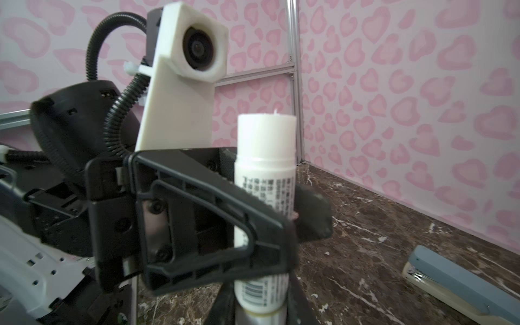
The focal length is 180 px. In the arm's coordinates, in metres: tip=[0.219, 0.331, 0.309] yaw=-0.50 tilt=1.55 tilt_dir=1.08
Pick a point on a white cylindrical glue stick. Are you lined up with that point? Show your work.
White cylindrical glue stick: at (266, 157)
Spot straight below the gripper: (256, 267)
Gap right in the picture ≈ 0.014 m
Gap up in the picture ≈ 0.000 m
Picture right, in the arm's axes = (cos(yaw), sin(yaw)) = (cos(-0.50), sin(-0.50)) = (0.878, -0.479)
Picture up, in the arm's axes = (-sin(yaw), cos(yaw)) = (0.479, 0.878)
Move = gap right * picture right + gap up * picture up = 0.014 * (0.878, -0.479) + 0.000 * (0.479, 0.878) = (0.012, -0.007) m
New position = tip + move = (0.219, 0.331) + (0.012, -0.007) = (0.231, 0.324) m
Length of the move = sqrt(0.012^2 + (-0.007)^2) = 0.014 m
Lined up (within 0.02 m)? 0.014 < 0.02, so yes
